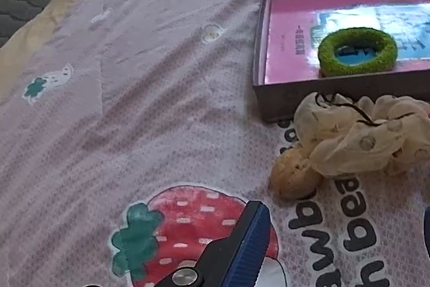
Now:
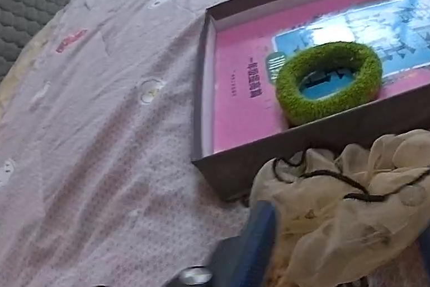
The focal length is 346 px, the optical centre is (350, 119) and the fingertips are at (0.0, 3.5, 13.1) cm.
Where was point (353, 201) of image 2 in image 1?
[361, 124]
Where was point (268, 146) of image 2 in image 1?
[306, 86]
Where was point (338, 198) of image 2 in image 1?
[352, 122]
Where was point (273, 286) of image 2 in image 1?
[299, 170]
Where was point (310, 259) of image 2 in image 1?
[324, 152]
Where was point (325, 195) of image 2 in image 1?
[345, 120]
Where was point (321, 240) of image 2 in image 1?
[335, 143]
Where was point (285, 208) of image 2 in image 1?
[318, 123]
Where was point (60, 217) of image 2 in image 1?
[120, 115]
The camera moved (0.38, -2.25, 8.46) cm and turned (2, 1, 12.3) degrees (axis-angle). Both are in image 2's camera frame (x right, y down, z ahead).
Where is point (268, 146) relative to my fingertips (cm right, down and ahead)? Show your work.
Same point in image 1: (306, 86)
Lens distortion: small
Corrected for the turn = (306, 86) rotated by (-2, -1, -12.3) degrees = (295, 109)
Parallax in y = 109 − 146 = -37 px
Pixels from centre = 109 − 119 = -10 px
Depth = (focal length × move down − pixels from centre × move ahead) ÷ parallax = (346 × (-2.25) − (-10) × 8.46) ÷ (-37) = (-778.5 − (-84.6)) ÷ (-37) = -693.9 ÷ (-37) = 18.8 cm
Right of the camera = (x − centre x) × depth ÷ focal length = (268 − 350) × 18.8 ÷ 346 = -4.5 cm
Down from the camera = (y − centre y) × depth ÷ focal length = (146 − 119) × 18.8 ÷ 346 = 1.5 cm
From the fingertips = (right, down, depth) − fingertips = (-4.5, 1.5, 18.8) − (0.0, 3.5, 13.1) = (-4.5, -2.0, 5.7) cm
Between the fingers? no
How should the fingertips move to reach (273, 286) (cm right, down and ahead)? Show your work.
Same point in image 1: (299, 170)
Lens distortion: too large to triangulate
Estimated depth ≈ 12.7 cm
Right of the camera ≈ -3.1 cm
Down from the camera ≈ 6.8 cm
From the fingertips = (right, down, depth) − fingertips = (-3.1, 6.8, 12.7) − (0.0, 3.5, 13.1) = (-3.1, 3.3, -0.4) cm
Between the fingers? no
